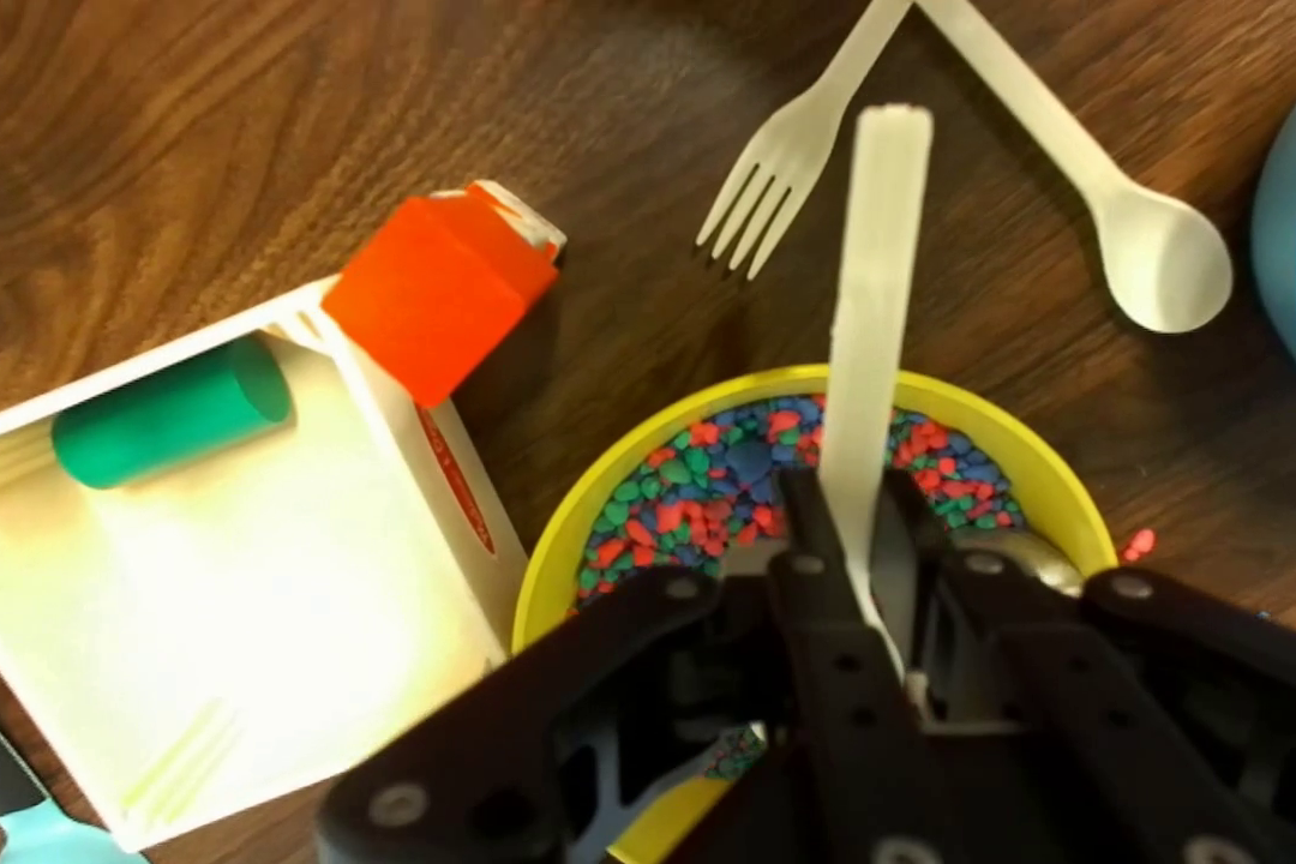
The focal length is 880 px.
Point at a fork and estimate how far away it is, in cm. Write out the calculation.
Location: (785, 157)
Edges: (779, 110), (833, 142)
Span in pixels = √((833 − 779)² + (142 − 110)²) = 63 px
Actual span ≈ 1.9 cm
Depth = focal length × actual span ÷ span in pixels = 880 × 1.9 ÷ 63 = 26.5 cm
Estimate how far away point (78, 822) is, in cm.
32.7
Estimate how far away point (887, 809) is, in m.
0.074
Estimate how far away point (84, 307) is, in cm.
27.7
